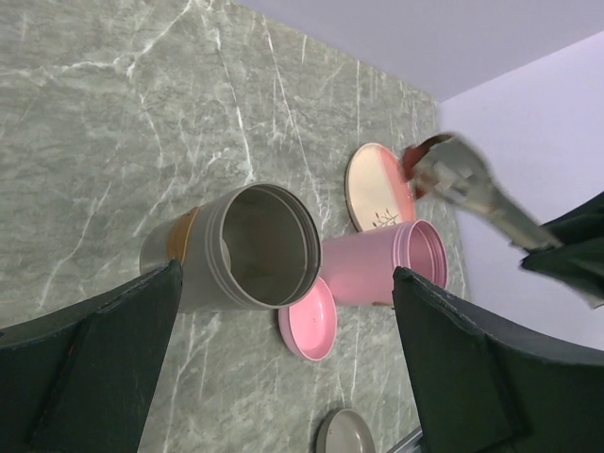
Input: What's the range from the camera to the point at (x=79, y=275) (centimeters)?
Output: The distance from the camera to the point at (x=79, y=275) is 33.5 centimeters.
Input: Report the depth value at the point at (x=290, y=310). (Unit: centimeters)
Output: The distance from the camera to the point at (x=290, y=310) is 48.6 centimeters.
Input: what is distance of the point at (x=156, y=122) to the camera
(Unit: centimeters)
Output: The depth of the point at (x=156, y=122) is 41.4 centimeters.
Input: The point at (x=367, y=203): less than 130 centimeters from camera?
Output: yes
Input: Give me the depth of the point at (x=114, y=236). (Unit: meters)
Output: From the lens, the point at (x=114, y=236) is about 0.362 meters away.
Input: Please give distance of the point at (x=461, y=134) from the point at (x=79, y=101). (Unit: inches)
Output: A straight line from the point at (x=461, y=134) to the point at (x=79, y=101) would be 35.0 inches long.
